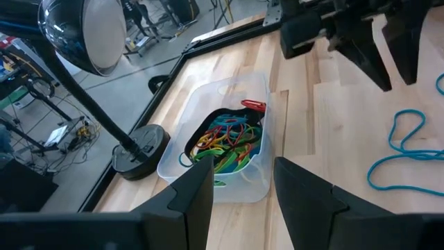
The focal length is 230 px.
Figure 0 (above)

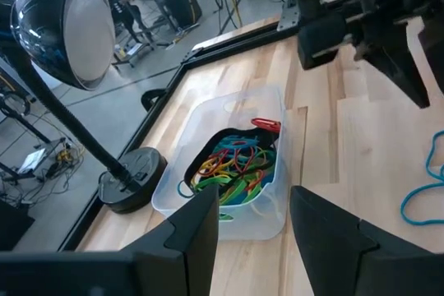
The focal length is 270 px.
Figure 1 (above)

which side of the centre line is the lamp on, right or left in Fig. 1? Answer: left
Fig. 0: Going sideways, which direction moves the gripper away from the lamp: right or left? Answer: right
